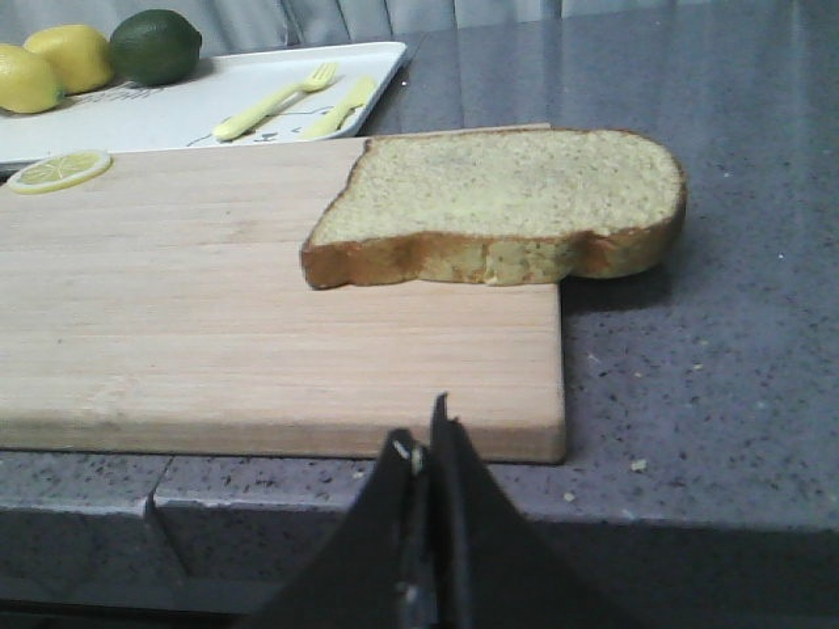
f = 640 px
(1) To get the wooden cutting board seen at [164, 326] out of the picture by the shortest sideways route, do I slide it right or left?
Solution: Left.
(2) If you stood in front of the camera looking at it, would the wooden cutting board seen at [164, 326] be on your right?
Solution: Yes.
